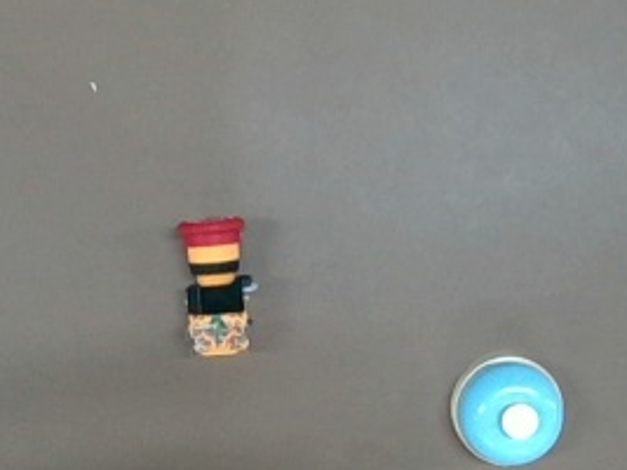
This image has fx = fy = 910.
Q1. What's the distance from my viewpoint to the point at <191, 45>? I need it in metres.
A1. 0.538m.

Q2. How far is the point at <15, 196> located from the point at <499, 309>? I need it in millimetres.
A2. 294mm.

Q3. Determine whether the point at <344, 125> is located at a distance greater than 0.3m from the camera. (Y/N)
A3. Y.

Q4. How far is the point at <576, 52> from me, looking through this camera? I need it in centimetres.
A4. 53.5cm.

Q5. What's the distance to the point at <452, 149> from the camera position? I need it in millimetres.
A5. 536mm.

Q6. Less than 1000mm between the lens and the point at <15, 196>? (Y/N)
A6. Y.

